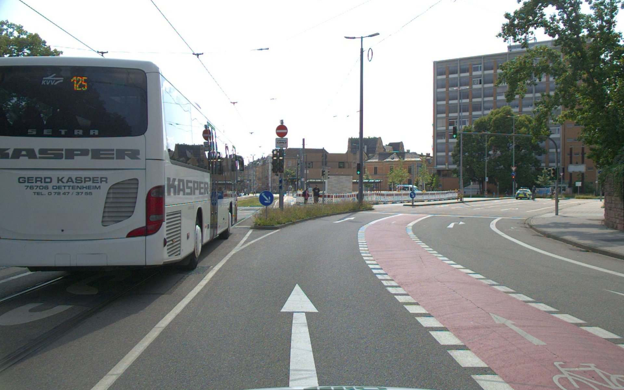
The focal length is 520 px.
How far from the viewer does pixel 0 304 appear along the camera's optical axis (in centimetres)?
698

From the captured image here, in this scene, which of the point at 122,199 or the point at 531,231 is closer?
the point at 122,199

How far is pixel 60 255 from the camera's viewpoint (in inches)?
272

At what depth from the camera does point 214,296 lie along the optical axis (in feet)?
25.0

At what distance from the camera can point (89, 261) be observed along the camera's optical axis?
6.89 m

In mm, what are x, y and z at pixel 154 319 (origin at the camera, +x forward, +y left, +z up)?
(6281, 1945, -1453)

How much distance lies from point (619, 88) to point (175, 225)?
26803mm

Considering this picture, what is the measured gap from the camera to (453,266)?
11.3m

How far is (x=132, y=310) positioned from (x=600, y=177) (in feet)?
81.7

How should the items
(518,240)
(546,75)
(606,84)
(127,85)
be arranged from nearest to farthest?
(127,85), (518,240), (606,84), (546,75)

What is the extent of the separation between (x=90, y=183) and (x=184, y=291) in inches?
81.5

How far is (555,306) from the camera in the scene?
7270 millimetres

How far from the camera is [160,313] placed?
644 centimetres

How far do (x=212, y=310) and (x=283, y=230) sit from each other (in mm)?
13721

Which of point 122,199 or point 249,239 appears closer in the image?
point 122,199

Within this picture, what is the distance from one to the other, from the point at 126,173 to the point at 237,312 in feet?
7.48

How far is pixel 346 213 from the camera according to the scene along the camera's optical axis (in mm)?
33233

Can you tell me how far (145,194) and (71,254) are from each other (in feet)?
3.97

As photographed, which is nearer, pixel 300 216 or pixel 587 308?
pixel 587 308

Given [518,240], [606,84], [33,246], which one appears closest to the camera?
[33,246]

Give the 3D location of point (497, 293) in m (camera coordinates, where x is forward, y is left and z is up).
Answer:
(8.25, -2.84, -1.53)

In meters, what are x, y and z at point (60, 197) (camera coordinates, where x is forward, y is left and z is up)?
(6.91, 3.38, -0.07)

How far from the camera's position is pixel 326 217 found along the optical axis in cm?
2845
